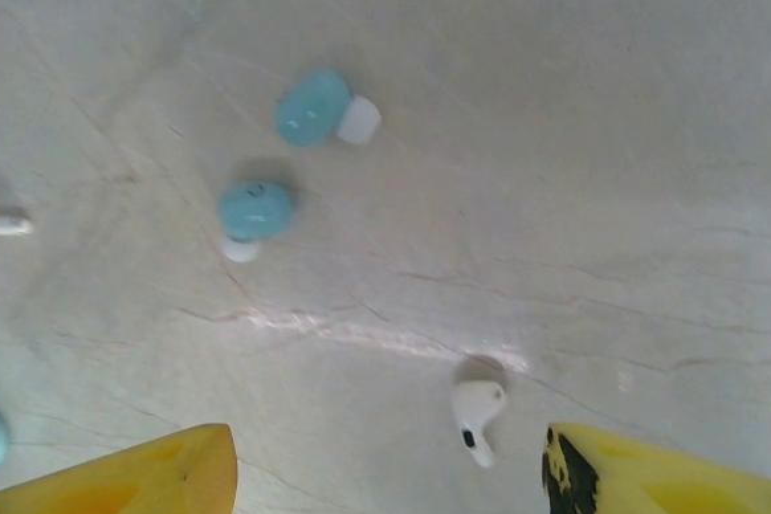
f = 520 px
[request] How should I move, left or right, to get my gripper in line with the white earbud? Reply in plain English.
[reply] Going by the photo, right.
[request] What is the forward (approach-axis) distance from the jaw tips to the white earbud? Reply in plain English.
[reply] Estimated 0.056 m.
